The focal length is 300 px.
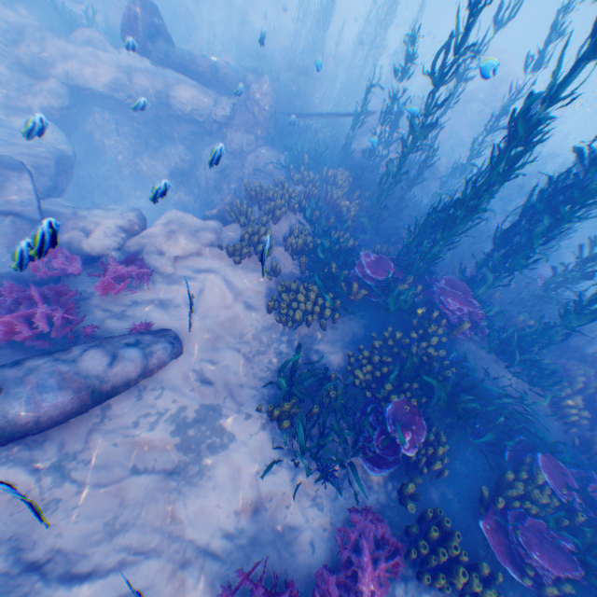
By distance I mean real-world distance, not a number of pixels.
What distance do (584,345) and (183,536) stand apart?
1136 cm

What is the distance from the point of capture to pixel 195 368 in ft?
21.7

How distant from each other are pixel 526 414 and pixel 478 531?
285 centimetres

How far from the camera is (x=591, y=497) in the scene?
5.89 meters

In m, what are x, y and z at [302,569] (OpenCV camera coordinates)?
(0.07, 4.52, 4.98)

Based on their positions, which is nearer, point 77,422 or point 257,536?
point 257,536

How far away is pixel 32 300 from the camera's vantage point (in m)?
6.21

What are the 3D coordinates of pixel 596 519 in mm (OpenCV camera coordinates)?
(5554, 4111, 5562)

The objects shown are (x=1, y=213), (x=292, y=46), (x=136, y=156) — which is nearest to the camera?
(x=1, y=213)

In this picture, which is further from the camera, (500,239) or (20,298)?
(500,239)

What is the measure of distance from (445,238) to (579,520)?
20.0 feet

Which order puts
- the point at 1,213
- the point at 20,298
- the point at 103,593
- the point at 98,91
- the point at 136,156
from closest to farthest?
the point at 103,593 → the point at 20,298 → the point at 1,213 → the point at 98,91 → the point at 136,156

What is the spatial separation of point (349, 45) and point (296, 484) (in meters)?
39.7

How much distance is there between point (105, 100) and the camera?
14.0 meters

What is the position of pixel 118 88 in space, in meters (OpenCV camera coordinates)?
(-8.17, -9.52, 13.52)

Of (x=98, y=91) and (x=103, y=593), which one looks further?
(x=98, y=91)

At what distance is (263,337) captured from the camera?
7.71 m

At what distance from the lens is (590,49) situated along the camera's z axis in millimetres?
4863

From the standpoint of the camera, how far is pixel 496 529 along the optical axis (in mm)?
5438

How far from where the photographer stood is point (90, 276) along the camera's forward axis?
747 centimetres

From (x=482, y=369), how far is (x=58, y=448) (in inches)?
363

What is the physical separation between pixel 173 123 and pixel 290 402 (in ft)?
51.2

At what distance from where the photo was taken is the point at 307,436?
6.48 m
